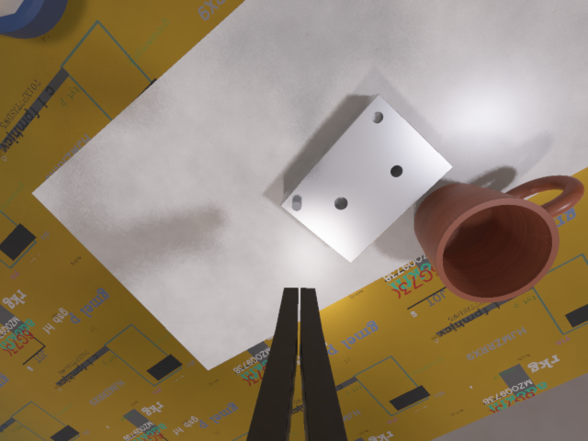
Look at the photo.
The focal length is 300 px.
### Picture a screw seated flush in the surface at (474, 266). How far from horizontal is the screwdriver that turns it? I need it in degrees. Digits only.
5

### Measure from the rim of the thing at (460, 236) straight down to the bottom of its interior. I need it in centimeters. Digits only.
5.7

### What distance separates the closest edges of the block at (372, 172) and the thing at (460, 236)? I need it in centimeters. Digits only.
1.4

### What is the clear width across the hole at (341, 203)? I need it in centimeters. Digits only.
1.0

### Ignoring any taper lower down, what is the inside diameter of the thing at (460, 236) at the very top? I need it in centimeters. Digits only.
6.5

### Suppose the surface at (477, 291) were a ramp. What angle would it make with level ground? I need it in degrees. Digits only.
87

